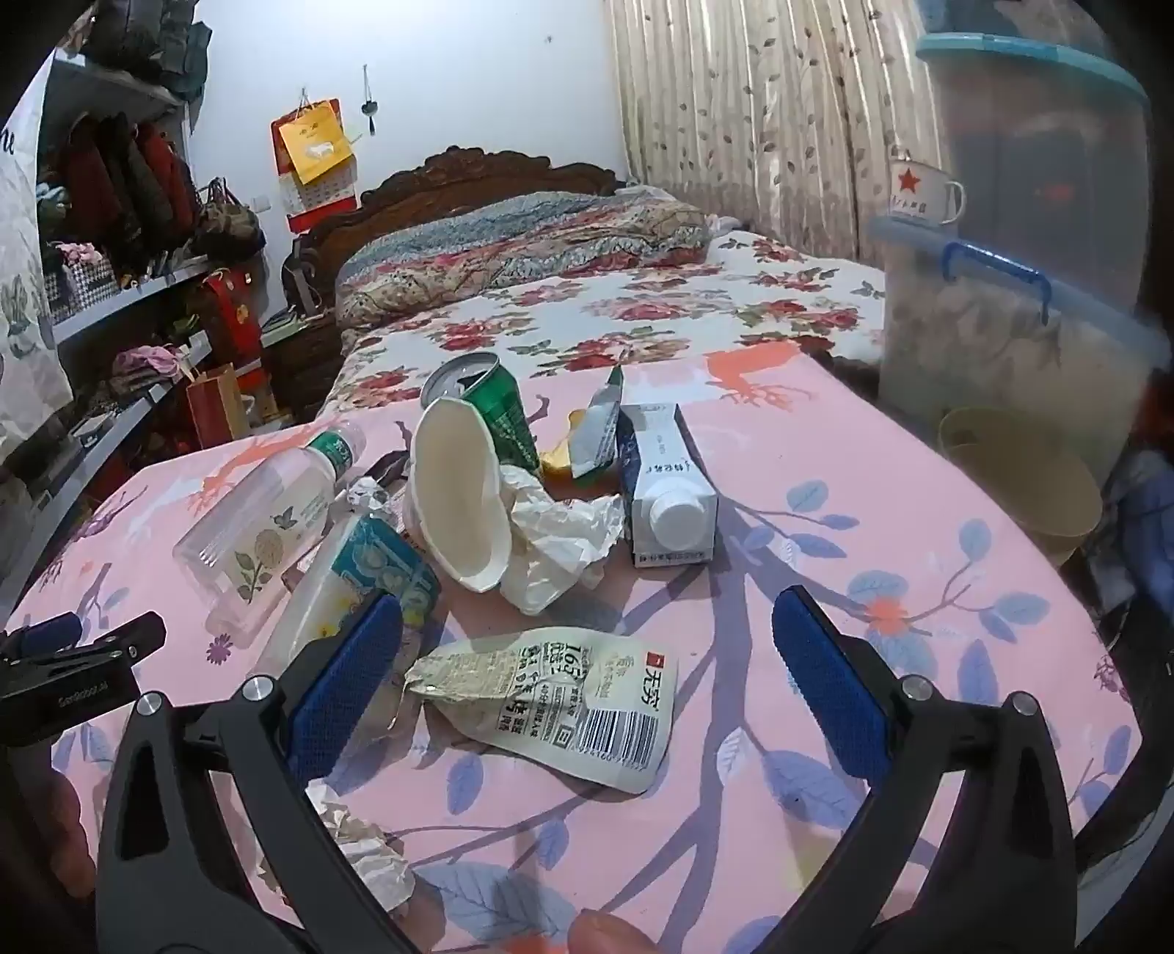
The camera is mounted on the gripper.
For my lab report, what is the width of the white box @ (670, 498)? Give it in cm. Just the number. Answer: 4.6
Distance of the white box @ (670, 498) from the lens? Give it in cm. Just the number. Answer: 21.8
